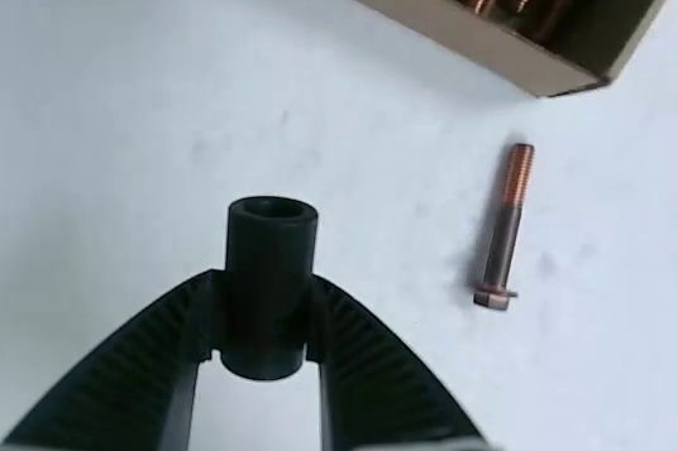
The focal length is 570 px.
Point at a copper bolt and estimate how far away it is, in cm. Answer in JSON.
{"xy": [501, 225], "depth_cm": 24.8}
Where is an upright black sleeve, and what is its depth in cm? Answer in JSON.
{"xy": [270, 263], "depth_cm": 12.4}
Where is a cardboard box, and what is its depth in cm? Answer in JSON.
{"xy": [412, 3], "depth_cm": 21.6}
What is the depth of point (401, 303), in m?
0.262
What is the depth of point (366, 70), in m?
0.250
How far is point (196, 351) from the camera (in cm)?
11.6
